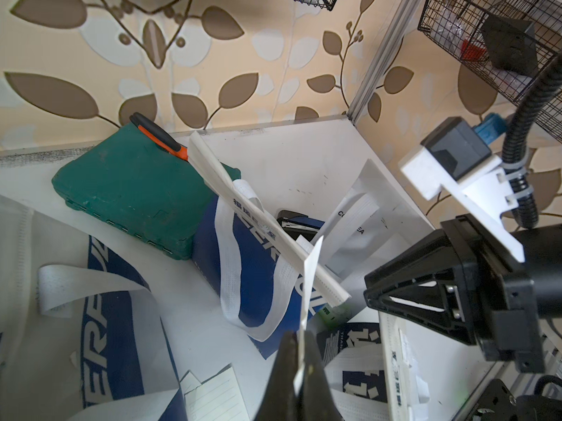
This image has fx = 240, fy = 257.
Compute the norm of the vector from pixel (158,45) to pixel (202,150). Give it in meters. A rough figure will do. 0.36 m.
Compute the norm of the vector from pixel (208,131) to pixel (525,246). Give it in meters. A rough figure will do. 0.62 m.
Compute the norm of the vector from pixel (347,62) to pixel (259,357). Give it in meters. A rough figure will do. 0.71 m.
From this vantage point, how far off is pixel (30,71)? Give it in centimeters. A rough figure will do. 40 cm.
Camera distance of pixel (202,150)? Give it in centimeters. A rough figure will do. 22 cm.
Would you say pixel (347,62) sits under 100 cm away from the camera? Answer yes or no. Yes.
